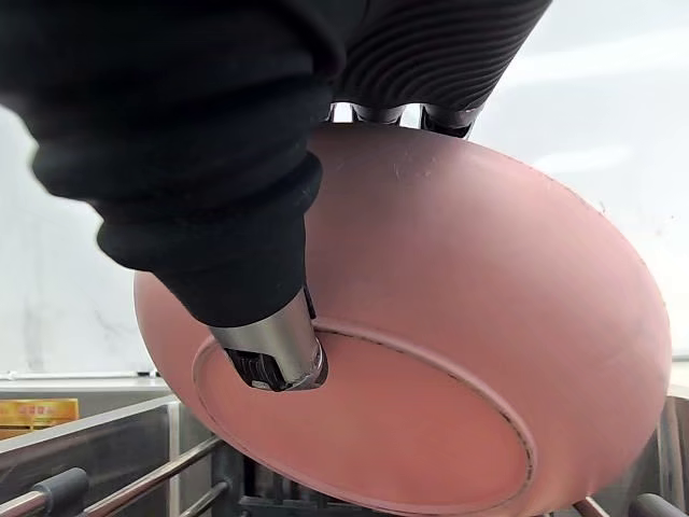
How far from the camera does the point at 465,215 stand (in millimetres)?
81

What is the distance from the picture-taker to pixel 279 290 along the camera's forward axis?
0.211 ft

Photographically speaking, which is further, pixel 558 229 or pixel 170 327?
pixel 170 327

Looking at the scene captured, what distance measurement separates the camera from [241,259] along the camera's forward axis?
2.17 inches

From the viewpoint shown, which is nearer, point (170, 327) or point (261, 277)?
point (261, 277)

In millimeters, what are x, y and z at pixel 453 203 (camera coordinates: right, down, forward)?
(30, -17, 82)

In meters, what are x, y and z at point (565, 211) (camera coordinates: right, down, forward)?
(0.056, -0.015, 0.079)

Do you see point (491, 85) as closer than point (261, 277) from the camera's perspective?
No

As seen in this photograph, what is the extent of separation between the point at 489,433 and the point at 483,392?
39mm

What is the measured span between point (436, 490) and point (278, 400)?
8.7 centimetres

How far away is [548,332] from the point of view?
3.20 inches

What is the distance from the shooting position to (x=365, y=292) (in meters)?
0.081

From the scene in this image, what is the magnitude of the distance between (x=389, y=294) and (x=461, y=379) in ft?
0.098

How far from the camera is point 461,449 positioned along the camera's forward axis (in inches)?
4.99

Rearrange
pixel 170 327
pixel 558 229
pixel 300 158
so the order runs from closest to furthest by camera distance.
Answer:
pixel 300 158 → pixel 558 229 → pixel 170 327

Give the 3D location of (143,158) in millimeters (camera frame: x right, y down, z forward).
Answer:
(-24, -14, 42)

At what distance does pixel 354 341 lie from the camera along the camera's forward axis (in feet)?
0.310

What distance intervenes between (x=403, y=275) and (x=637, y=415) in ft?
0.269

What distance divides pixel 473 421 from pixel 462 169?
0.085m

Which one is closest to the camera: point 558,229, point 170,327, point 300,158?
point 300,158

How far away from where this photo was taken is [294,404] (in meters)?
0.135

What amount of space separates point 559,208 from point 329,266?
5.8 centimetres

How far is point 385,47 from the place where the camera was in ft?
0.207
